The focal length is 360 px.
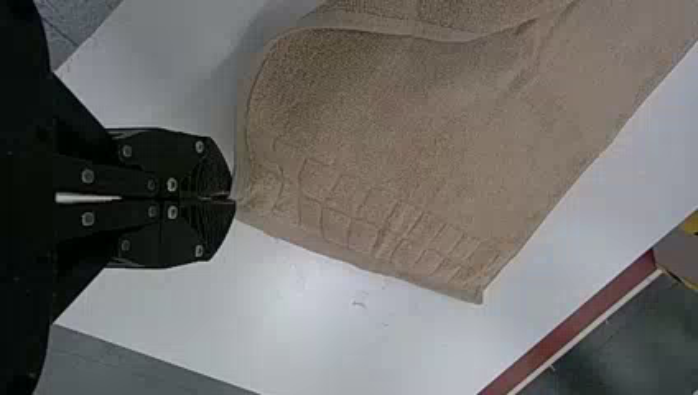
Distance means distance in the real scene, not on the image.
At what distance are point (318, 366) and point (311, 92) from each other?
0.920 ft

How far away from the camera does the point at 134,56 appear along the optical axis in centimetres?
21.8

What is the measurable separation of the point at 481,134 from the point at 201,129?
23.0 cm

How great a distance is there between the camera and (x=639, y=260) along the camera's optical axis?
7.696 ft

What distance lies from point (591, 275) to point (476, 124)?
0.34 meters

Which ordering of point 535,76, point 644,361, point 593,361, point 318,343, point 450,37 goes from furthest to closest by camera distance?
point 644,361 > point 593,361 > point 318,343 > point 535,76 > point 450,37

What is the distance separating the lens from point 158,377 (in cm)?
136.7

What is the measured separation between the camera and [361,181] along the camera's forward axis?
0.29 m

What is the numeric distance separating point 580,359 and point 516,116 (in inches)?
128.57

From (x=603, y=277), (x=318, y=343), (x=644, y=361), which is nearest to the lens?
(x=318, y=343)

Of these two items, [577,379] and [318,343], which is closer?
[318,343]

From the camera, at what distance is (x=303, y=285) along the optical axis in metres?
0.32

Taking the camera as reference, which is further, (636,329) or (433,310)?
(636,329)

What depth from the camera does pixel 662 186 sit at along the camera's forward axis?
45.5 cm

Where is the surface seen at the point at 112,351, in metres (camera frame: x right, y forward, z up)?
(-0.850, 1.246, -0.547)

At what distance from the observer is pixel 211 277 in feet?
0.94

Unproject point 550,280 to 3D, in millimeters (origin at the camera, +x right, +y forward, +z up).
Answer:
(256, 463, -110)

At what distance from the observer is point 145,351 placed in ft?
0.95

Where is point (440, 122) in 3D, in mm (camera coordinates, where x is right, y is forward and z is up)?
(71, 296, 61)

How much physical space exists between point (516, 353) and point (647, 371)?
435.4cm

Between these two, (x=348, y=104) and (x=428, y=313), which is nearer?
(x=348, y=104)

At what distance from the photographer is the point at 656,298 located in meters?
2.75

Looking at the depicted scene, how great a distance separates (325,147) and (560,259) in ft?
1.16
